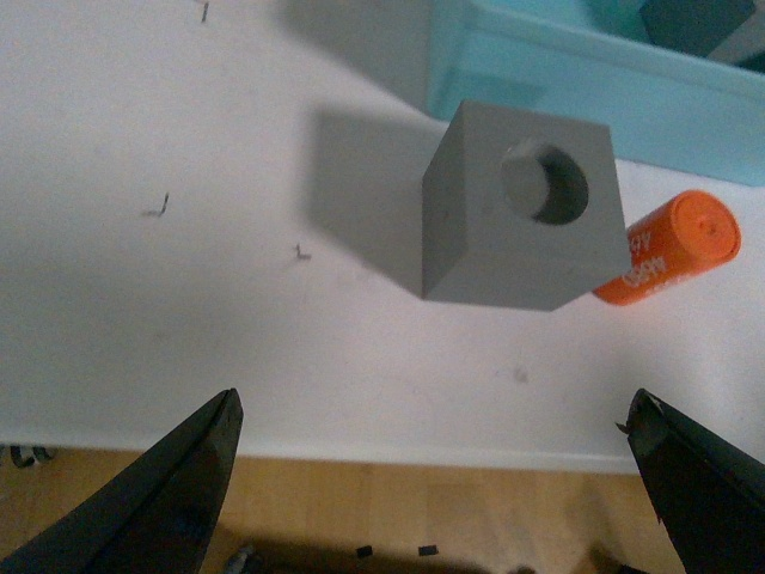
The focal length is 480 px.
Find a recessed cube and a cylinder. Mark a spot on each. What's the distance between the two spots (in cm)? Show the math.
Recessed cube: at (520, 211), depth: about 25.5 cm
Cylinder: at (669, 246), depth: about 26.2 cm
Gap in the image plane: about 8.7 cm
Depth gap = 26.2 - 25.5 = 0.7 cm
Total distance = sqrt(gap in the image plane^2 + depth gap^2) = sqrt(8.7^2 + 0.7^2) = 8.7 cm
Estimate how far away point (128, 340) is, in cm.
25.8
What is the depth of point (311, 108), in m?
0.331
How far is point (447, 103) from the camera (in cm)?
32.7
